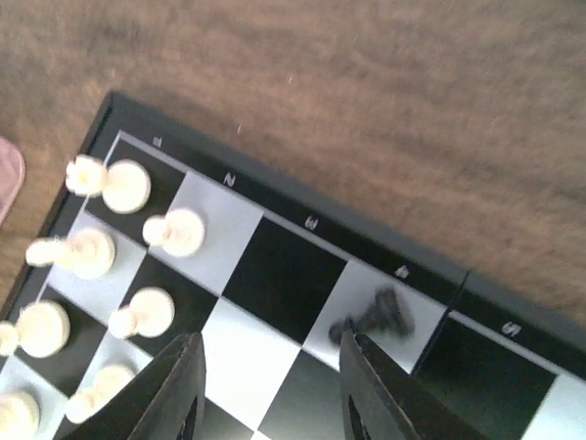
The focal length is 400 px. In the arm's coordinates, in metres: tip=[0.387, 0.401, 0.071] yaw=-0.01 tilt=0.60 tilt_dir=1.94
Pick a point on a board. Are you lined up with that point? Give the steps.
Board: pixel (288, 262)
Going straight down, the gripper lands at: (297, 333)
Gap right in the image ≈ -0.002 m
Gap up in the image ≈ 0.022 m
Image right, in the arm's axes = (cos(yaw), sin(yaw)) = (cos(-0.01), sin(-0.01)) = (1.000, -0.010)
Image up, in the arm's axes = (-sin(yaw), cos(yaw)) = (0.010, 1.000)
Move = gap right * image right + gap up * image up = -0.002 * (1.000, -0.010) + 0.022 * (0.010, 1.000) = (-0.002, 0.022) m
Goal = tip + move = (0.387, 0.401) + (-0.002, 0.022) = (0.385, 0.423) m
Length of the move = sqrt((-0.002)^2 + 0.022^2) = 0.022 m
Lined up (within 0.02 m)? 0.022 >= 0.02, so no
